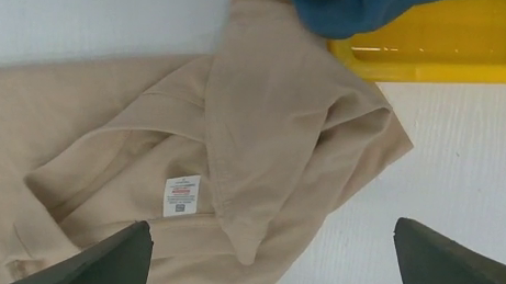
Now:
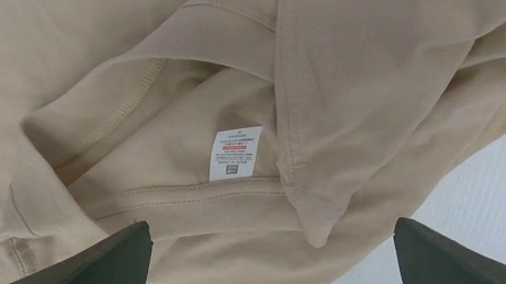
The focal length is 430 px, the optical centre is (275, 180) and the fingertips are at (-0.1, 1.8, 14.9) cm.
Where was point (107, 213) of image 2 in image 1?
[86, 243]
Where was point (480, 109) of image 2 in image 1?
[346, 156]
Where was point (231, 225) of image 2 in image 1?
[181, 250]
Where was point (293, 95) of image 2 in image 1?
[219, 152]
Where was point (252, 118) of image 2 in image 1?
[192, 170]
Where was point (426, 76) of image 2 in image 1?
[301, 136]
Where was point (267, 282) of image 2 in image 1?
out of view
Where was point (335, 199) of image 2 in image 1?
[255, 225]
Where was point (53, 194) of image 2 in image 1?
[47, 228]
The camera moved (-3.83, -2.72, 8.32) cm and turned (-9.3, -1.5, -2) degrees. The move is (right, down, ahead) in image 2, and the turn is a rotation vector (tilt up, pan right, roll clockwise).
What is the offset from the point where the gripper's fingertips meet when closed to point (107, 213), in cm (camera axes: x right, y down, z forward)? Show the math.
Same point in image 1: (86, 243)
Lens distortion: small
Without the rotation = (86, 243) rotated by (9.3, 1.5, 2) degrees = (100, 166)
Disparity in y = 166 - 213 = -47 px
Pixels from centre = 166 - 180 = -14 px
Depth = (focal length × move down - pixels from centre × move ahead) / disparity = (430 × (-2.72) - (-14) × 8.32) / (-47) = (-1169.6 - (-116.48)) / (-47) = -1053.12 / (-47) = 22.4 cm
Right of the camera = (x - centre x) × depth / focal length = (107 - 275) × 22.4 / 430 = -8.8 cm
Down from the camera = (y - centre y) × depth / focal length = (213 - 180) × 22.4 / 430 = 1.7 cm
From the fingertips = (right, down, depth) - fingertips = (-8.8, 1.7, 22.4) - (-0.1, 1.8, 14.9) = (-8.7, -0.1, 7.5) cm
Between the fingers? no
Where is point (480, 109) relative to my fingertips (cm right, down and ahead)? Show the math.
Same point in image 1: (346, 156)
Lens distortion: small
Without the rotation = (346, 156) rotated by (9.3, 1.5, 2) degrees = (361, 87)
Disparity in x = 361 - 480 = -119 px
Pixels from centre = 361 - 275 = 86 px
Depth = (focal length × move right - pixels from centre × move ahead) / disparity = (430 × (-3.83) - 86 × 8.32) / (-119) = (-1646.9 - 715.52) / (-119) = -2362.42 / (-119) = 19.9 cm
Right of the camera = (x - centre x) × depth / focal length = (480 - 275) × 19.9 / 430 = 9.5 cm
Down from the camera = (y - centre y) × depth / focal length = (109 - 180) × 19.9 / 430 = -3.3 cm
From the fingertips = (right, down, depth) - fingertips = (9.5, -3.3, 19.9) - (-0.1, 1.8, 14.9) = (9.6, -5.1, 5.0) cm
Between the fingers? no
